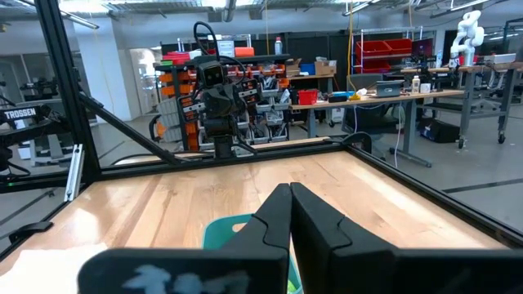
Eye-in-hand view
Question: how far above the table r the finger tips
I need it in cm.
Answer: 21.2

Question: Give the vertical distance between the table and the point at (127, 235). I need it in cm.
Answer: 0.0

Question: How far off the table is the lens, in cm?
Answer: 26.3

